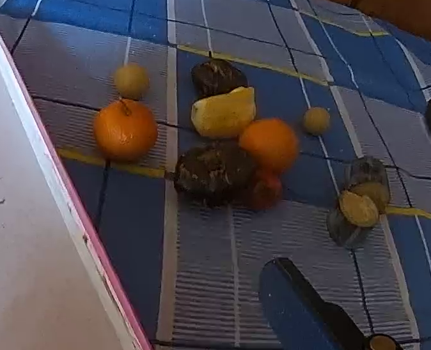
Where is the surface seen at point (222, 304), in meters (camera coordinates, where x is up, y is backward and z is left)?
(-0.070, -0.206, -0.006)

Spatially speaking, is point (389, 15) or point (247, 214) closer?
point (247, 214)

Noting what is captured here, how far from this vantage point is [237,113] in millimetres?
280

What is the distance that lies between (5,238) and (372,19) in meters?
0.63

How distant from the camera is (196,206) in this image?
9.61 inches

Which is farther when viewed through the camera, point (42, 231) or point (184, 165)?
point (184, 165)

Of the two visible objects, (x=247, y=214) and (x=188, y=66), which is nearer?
(x=247, y=214)

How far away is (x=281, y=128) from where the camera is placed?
264mm

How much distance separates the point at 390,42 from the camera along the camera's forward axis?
0.52m

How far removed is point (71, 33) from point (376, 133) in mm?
307

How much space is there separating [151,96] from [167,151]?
0.06 metres

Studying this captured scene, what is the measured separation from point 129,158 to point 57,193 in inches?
2.05

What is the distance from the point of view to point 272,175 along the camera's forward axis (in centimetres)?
25.3

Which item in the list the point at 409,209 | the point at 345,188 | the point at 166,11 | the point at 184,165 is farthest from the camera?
the point at 166,11

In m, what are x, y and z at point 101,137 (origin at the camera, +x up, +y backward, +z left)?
(0.022, -0.226, 0.067)

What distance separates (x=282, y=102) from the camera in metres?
0.35

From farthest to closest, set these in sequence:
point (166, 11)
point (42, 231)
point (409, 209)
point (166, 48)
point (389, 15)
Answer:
1. point (389, 15)
2. point (166, 11)
3. point (166, 48)
4. point (409, 209)
5. point (42, 231)

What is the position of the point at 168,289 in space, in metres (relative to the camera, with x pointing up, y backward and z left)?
(-0.060, -0.201, 0.022)

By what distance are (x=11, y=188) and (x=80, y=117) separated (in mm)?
78

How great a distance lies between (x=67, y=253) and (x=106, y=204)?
0.135 ft

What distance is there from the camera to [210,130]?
0.28 m

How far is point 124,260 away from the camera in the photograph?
0.664ft

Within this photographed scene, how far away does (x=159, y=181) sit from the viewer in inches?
9.72
